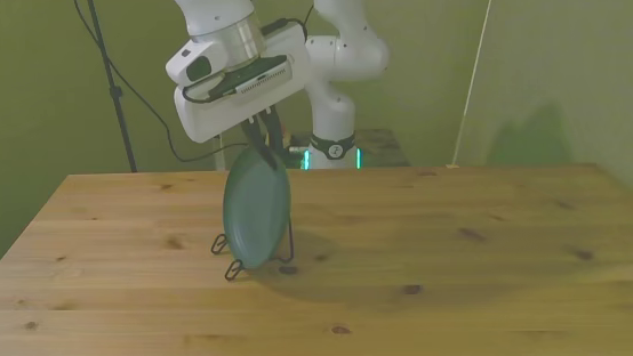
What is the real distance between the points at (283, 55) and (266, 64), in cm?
2.7
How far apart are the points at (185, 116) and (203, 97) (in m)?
0.035
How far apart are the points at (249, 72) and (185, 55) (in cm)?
8.5
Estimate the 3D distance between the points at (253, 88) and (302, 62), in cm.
7.9
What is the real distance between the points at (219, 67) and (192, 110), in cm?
6.4
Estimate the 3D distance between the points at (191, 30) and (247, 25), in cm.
6.7
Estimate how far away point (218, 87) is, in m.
0.574
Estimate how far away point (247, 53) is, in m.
0.542
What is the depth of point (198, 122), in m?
0.579
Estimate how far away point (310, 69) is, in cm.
61.6
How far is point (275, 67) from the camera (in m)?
0.597
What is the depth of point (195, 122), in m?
0.577
